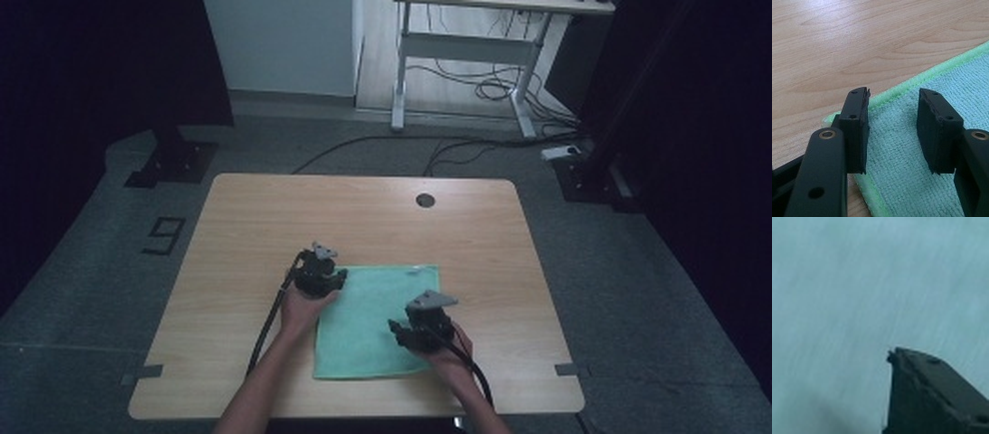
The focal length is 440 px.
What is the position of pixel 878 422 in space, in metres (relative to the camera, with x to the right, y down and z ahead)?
(-0.001, 0.029, 0.133)

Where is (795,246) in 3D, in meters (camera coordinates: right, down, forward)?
(-0.033, -0.030, 0.168)

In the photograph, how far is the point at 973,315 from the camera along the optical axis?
6.35 inches

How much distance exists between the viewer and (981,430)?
0.243 feet

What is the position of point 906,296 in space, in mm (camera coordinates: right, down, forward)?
(8, -10, 162)

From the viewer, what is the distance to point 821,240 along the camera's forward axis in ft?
0.563

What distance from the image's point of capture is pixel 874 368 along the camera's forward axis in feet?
0.471

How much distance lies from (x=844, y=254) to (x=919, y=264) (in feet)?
0.090

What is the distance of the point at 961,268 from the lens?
17.3 centimetres

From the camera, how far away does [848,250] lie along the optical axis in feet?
0.559

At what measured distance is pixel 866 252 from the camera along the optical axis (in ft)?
0.561

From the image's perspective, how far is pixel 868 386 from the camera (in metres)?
0.139

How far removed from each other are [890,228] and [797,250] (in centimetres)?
3.8

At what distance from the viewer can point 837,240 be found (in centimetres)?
17.3
